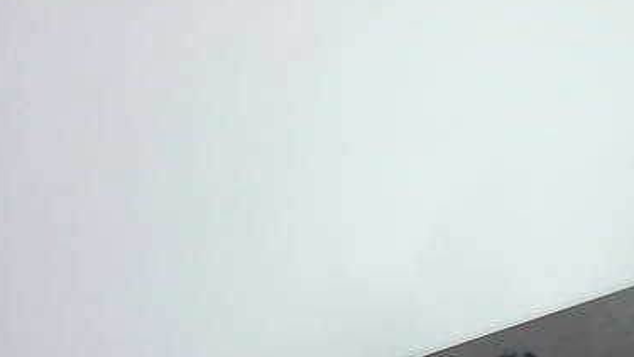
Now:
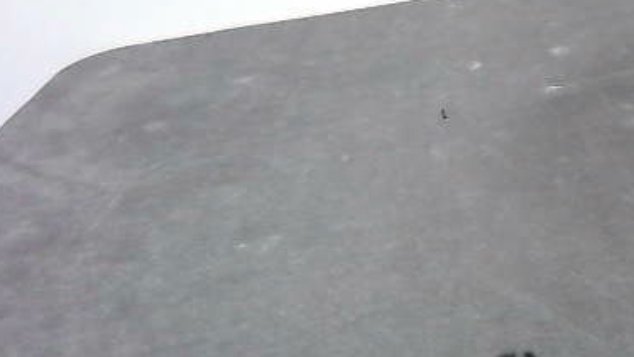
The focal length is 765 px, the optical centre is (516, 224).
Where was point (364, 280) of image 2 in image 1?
out of view
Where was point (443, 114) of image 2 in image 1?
out of view
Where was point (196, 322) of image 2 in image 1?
out of view
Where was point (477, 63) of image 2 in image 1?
out of view
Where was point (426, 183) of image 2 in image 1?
out of view
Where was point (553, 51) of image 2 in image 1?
out of view
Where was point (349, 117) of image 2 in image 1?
out of view
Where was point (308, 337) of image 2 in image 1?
out of view
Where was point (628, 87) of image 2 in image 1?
out of view
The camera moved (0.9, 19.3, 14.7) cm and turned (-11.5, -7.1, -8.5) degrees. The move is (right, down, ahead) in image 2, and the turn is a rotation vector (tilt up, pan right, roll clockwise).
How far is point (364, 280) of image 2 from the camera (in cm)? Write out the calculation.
Match in image 1: out of view, so can't triangulate
Depth ≈ 36.3 cm
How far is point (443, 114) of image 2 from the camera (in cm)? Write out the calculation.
Match in image 1: out of view, so can't triangulate
Depth ≈ 51.2 cm
